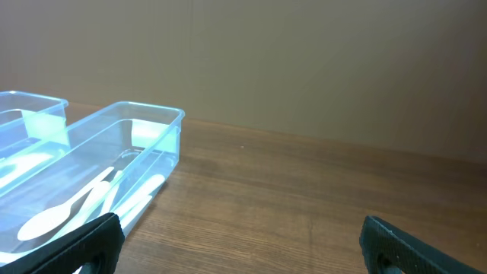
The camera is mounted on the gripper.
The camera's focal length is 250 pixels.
Measured left/right from the fingertips, the white spoon at (49, 218) sits 24.9 cm left.
The distance separating the container at (124, 139) from the fingertips is 44.2 cm.
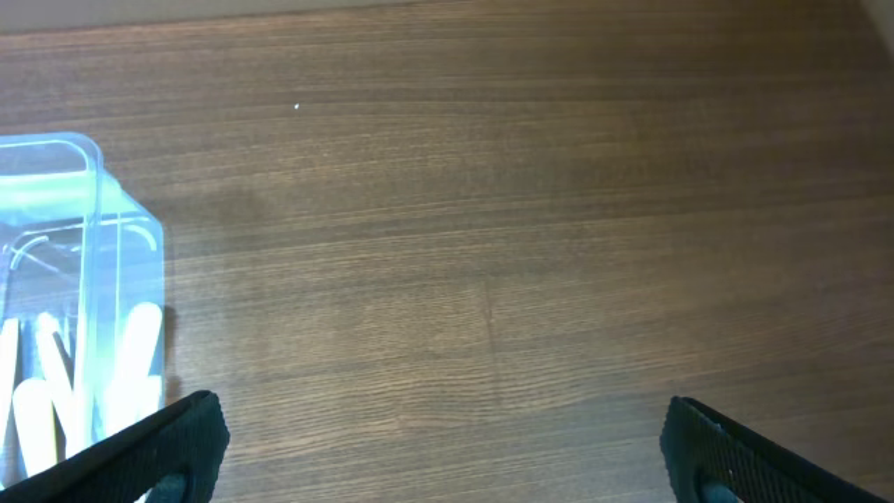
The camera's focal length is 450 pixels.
Measured left/right from the fingertips, the container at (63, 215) sits 28.2 cm left.
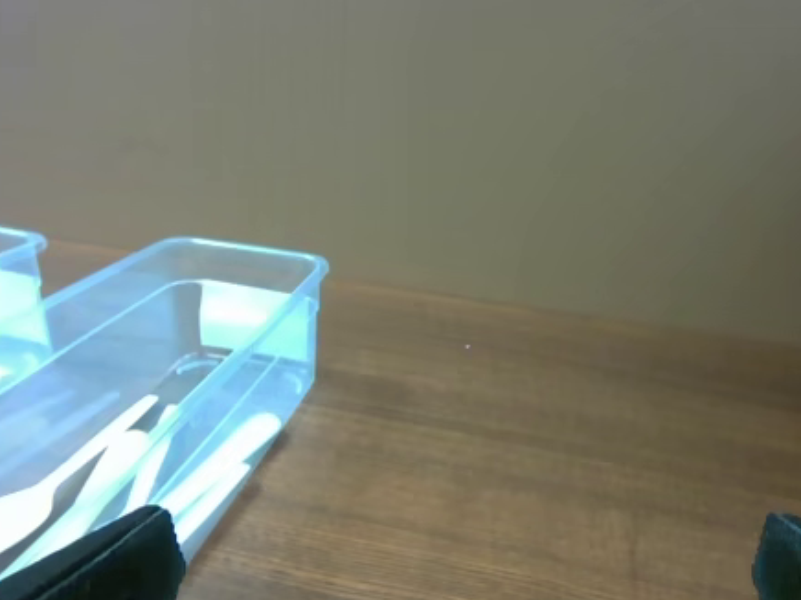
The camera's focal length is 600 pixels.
Measured left/right from the fingertips, the white spoon at (0, 523) sits 24.9 cm left.
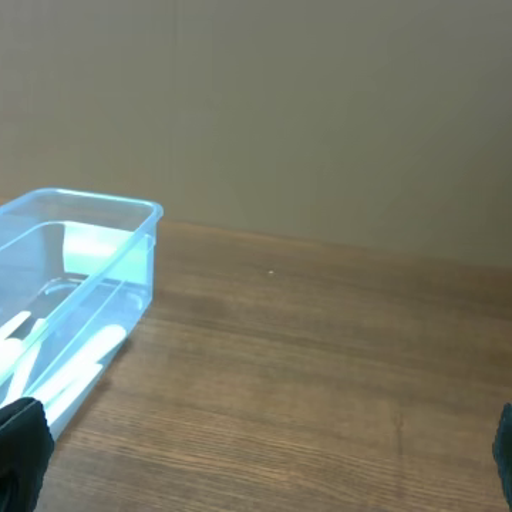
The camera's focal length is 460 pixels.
Measured left/right from the fingertips, the container at (24, 293) sits 24.7 cm left.
